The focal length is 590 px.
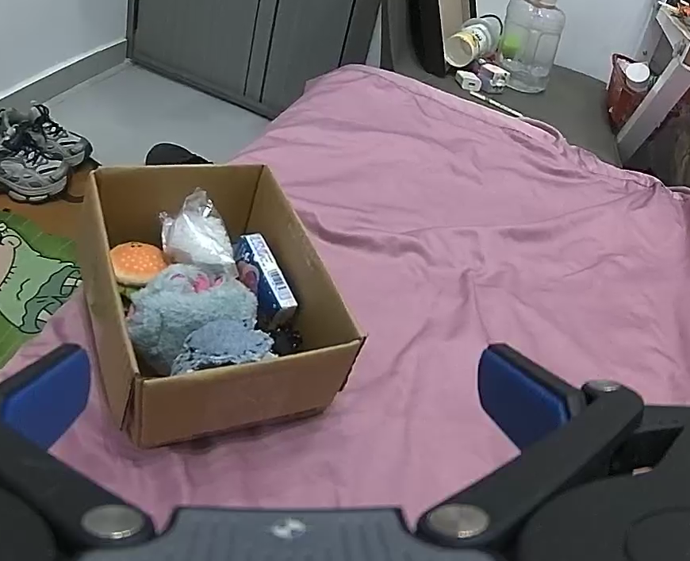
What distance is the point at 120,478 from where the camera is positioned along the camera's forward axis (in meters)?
0.387

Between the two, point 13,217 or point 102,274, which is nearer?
point 102,274

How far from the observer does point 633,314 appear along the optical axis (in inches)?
23.87

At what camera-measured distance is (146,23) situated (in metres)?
1.645

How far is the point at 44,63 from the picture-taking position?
1.409m

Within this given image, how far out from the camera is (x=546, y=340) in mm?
556

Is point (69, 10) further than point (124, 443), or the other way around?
point (69, 10)

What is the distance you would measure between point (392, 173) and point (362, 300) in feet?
0.696

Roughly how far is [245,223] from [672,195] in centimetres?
66.2

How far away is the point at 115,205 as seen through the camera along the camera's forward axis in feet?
1.521

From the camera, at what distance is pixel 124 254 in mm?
460

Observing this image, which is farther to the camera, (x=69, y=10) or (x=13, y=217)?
(x=69, y=10)

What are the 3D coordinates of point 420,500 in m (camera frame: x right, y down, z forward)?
(0.059, 0.166, 0.422)

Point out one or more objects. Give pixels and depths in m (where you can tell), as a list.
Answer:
- fluffy blue-grey cloth [190, 315]: 0.405 m
- open cardboard box [329, 366]: 0.402 m
- pink sheet [515, 236]: 0.662 m
- clear plastic bag [200, 236]
- small blue carton [267, 279]: 0.471 m
- burger-shaped plush [136, 266]: 0.452 m

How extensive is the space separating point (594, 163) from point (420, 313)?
0.466 m

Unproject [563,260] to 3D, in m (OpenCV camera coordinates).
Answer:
(0.255, -0.018, 0.658)

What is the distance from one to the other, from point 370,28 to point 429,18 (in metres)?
0.445

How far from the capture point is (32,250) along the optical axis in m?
1.081
